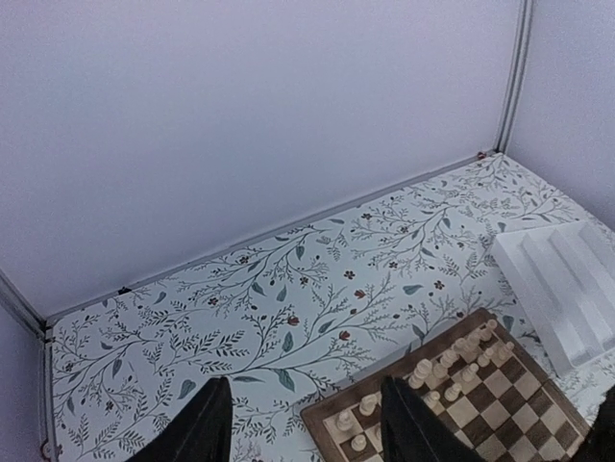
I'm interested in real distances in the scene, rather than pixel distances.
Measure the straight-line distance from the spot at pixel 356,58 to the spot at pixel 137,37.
13.1 inches.
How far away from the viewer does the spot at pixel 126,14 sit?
11.6 inches.
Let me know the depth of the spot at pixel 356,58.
18.9 inches.
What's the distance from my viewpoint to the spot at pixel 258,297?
18.8 inches.
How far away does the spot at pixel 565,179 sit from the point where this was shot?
25.9 inches.
